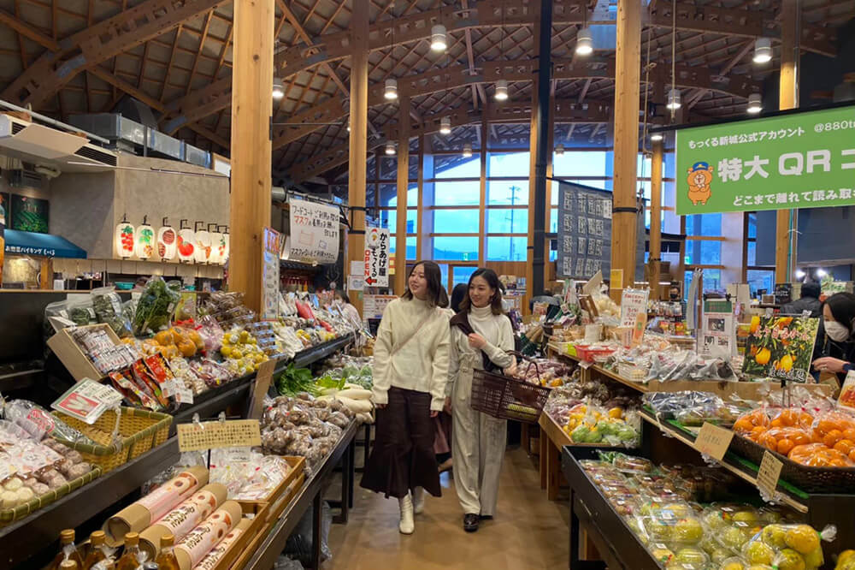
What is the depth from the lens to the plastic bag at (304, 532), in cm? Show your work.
Opposite edges: (307, 508), (307, 564)
Real span parallel to the image plane ≈ 28.9 cm
Span in pixels = 564 - 508 = 56 px
Focal length ≈ 580 px
Distance from the camera = focal length · real span / span in pixels = 580 · 28.9 / 56 = 299.3 cm
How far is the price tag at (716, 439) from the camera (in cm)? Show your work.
Opposite edges: (719, 426), (706, 459)
Real span parallel to the image plane ≈ 12.4 cm
Span in pixels = √((719 - 706)² + (459 - 426)²) = 35 px
Distance from the camera = focal length · real span / span in pixels = 580 · 12.4 / 35 = 205.5 cm
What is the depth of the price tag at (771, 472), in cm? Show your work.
Opposite edges: (776, 456), (765, 499)
Real span parallel to the image plane ≈ 13.1 cm
Span in pixels = √((776 - 765)² + (499 - 456)²) = 44 px
Distance from the camera = focal length · real span / span in pixels = 580 · 13.1 / 44 = 172.7 cm
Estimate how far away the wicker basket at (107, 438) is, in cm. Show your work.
Opposite edges: (63, 442), (170, 434)
Real span parallel to the image plane ≈ 35.3 cm
Span in pixels = √((170 - 63)² + (442 - 434)²) = 107 px
Distance from the camera = focal length · real span / span in pixels = 580 · 35.3 / 107 = 191.3 cm
